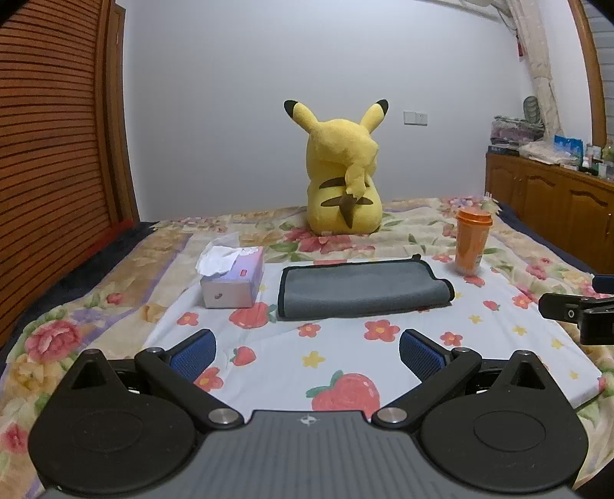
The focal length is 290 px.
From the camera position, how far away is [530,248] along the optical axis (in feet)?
2.283

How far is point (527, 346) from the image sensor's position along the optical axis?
1.066 ft

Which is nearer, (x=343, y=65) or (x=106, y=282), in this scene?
(x=106, y=282)

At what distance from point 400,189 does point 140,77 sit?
2.009m

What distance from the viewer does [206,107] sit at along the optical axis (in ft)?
5.089

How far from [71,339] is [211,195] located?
1.602 metres

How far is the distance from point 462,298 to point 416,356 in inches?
16.62

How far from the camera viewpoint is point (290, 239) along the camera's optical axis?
870 mm

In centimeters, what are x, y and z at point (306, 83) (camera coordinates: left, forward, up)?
(2.4, 152.9, 114.4)

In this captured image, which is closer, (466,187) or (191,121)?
(191,121)

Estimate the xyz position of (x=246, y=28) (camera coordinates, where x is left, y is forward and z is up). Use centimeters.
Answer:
(40.5, 133.0, 152.9)

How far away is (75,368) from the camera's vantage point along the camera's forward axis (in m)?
0.068

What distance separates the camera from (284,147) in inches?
66.92

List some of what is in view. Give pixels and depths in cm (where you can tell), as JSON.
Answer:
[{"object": "slatted wooden wall", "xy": [50, 154]}, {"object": "wooden cabinet", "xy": [556, 200]}, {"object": "yellow plush toy", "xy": [344, 180], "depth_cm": 80.9}, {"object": "orange cup", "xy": [472, 240], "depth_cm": 51.5}, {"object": "tissue box", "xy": [234, 282], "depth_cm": 46.6}, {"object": "white fruit-and-flower print cloth", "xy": [338, 361], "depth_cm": 35.5}]

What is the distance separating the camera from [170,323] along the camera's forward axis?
435 mm

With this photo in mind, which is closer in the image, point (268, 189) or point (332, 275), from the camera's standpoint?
point (332, 275)

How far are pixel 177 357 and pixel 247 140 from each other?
5.926ft

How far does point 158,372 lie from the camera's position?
0.252 ft
